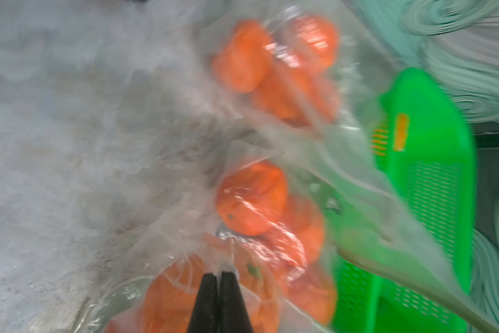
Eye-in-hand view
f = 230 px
[INFO] the orange at [252, 195] width: 73 mm.
